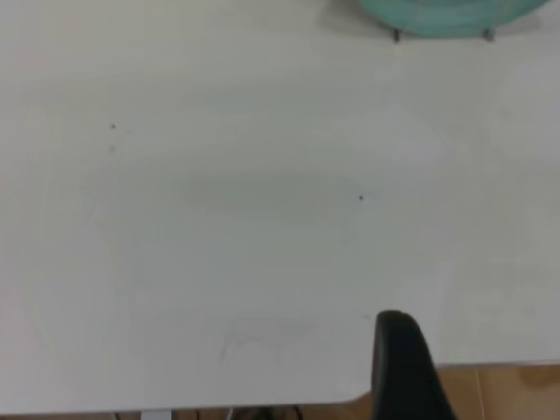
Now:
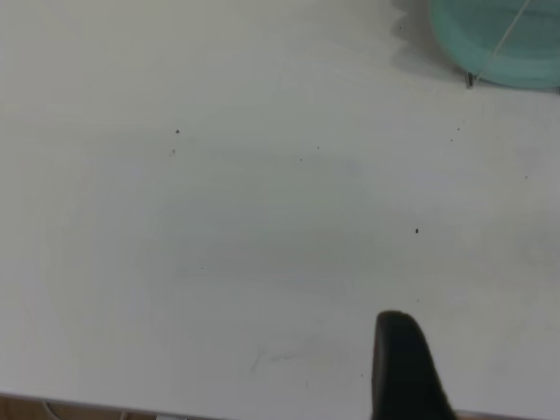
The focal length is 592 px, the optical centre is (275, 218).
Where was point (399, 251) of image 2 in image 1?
[349, 220]
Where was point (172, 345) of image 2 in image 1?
[146, 346]
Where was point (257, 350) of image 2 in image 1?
[227, 337]
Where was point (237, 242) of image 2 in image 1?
[193, 234]
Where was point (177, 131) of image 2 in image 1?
[115, 127]
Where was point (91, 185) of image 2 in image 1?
[37, 198]
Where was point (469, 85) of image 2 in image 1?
[396, 40]
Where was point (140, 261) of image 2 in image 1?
[99, 268]
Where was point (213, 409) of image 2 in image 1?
[194, 400]
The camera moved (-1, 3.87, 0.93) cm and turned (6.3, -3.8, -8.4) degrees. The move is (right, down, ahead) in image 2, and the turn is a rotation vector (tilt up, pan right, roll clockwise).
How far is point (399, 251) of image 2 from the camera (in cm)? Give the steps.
Match in image 1: (349, 220)
Lens distortion: small
Corrected for the turn = (349, 220) rotated by (-6.3, 3.8, 8.4) degrees = (384, 299)
Parallax in y = 299 − 251 = 48 px
Pixels from centre = 299 − 218 = 81 px
Depth = (focal length × move down − pixels from centre × move ahead) ÷ parallax = (592 × 3.87 − 81 × 0.93) ÷ 48 = (2291.04 − 75.33) ÷ 48 = 2215.71 ÷ 48 = 46.2 cm
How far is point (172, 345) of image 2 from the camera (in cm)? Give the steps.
Match in image 1: (146, 346)
Lens distortion: small
Corrected for the turn = (146, 346) rotated by (-6.3, 3.8, 8.4) degrees = (161, 396)
Parallax in y = 396 − 345 = 51 px
Pixels from centre = 396 − 218 = 178 px
Depth = (focal length × move down − pixels from centre × move ahead) ÷ parallax = (592 × 3.87 − 178 × 0.93) ÷ 51 = (2291.04 − 165.54) ÷ 51 = 2125.5 ÷ 51 = 41.7 cm
